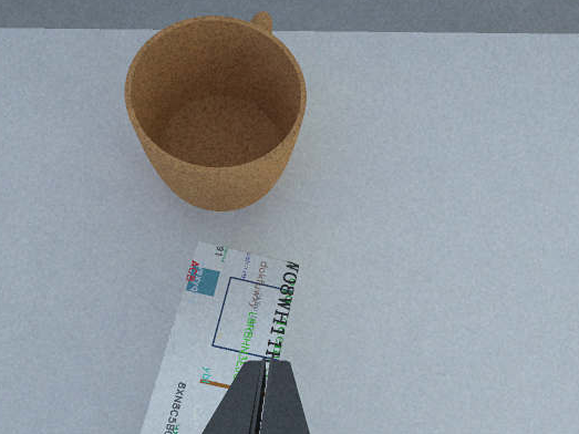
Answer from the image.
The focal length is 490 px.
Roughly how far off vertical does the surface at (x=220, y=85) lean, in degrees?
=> 6
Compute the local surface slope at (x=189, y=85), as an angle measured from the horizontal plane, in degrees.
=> 85
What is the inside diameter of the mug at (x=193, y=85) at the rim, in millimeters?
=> 93
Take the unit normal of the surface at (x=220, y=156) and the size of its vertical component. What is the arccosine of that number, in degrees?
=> 0
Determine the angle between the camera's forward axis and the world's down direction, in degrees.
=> 17
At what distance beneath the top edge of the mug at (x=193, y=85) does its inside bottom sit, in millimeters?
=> 79
